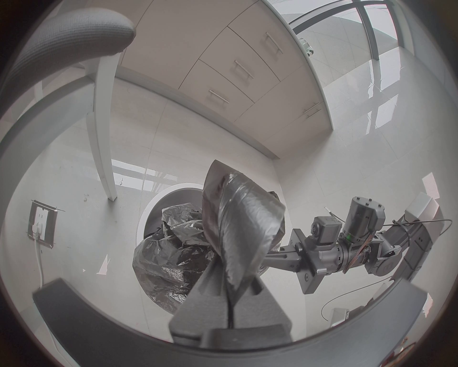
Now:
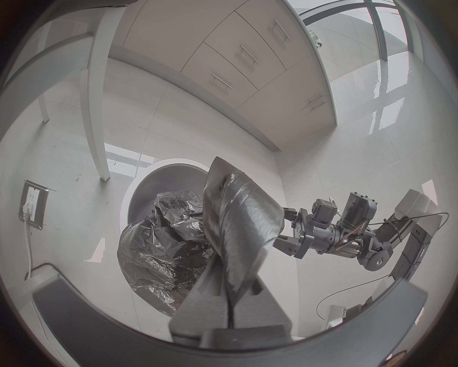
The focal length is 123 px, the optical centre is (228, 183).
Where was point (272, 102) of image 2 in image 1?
[268, 113]
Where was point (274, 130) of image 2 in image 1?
[271, 139]
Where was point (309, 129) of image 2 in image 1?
[305, 136]
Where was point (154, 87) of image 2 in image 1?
[154, 105]
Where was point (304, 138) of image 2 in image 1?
[301, 144]
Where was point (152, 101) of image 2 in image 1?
[153, 119]
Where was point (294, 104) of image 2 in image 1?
[290, 113]
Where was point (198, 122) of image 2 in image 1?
[197, 138]
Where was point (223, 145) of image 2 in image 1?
[223, 158]
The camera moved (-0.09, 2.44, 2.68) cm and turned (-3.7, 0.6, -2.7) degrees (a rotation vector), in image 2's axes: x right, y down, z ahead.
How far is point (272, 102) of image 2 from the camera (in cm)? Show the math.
Same point in image 1: (268, 113)
Lens distortion: too large to triangulate
Depth ≈ 76.4 cm
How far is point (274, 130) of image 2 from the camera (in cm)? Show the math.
Same point in image 1: (271, 139)
Lens distortion: too large to triangulate
Depth ≈ 103.6 cm
